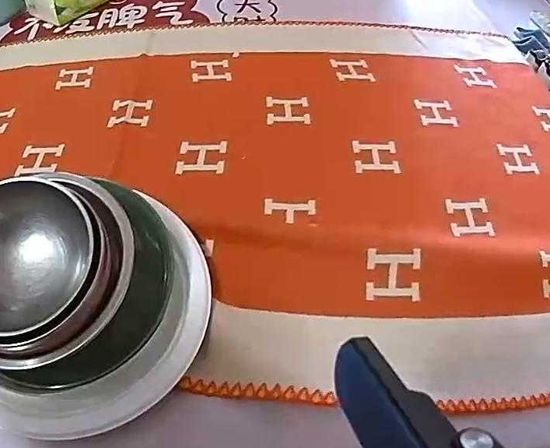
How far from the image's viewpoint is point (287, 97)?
515 mm

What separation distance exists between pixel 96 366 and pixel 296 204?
22.0cm

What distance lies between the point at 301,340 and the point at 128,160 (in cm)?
24.1

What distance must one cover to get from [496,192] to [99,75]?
469 millimetres

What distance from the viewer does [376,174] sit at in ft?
1.471

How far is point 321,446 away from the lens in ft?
0.957

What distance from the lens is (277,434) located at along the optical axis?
296 millimetres

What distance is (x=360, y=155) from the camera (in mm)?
462

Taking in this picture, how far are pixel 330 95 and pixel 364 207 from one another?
0.532 ft

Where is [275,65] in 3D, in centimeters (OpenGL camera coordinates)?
(0.6, 19.0, -55.3)

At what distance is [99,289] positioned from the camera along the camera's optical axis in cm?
26.8

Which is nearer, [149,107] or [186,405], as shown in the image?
[186,405]

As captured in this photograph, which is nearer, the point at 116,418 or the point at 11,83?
the point at 116,418

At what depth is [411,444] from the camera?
8.7cm

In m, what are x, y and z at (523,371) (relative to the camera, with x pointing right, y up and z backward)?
(0.201, -0.113, -0.327)

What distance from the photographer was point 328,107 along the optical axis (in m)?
0.506

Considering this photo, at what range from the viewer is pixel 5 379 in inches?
10.60

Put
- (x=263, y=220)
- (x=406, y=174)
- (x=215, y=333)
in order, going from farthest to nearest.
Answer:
(x=406, y=174) > (x=263, y=220) > (x=215, y=333)

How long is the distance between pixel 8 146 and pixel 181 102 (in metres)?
0.199

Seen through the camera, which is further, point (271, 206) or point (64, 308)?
point (271, 206)

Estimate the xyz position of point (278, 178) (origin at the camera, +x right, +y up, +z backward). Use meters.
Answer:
(0.004, 0.041, -0.437)

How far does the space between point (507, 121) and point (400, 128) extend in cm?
15.0

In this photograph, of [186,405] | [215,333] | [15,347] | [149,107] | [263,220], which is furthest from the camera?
[149,107]
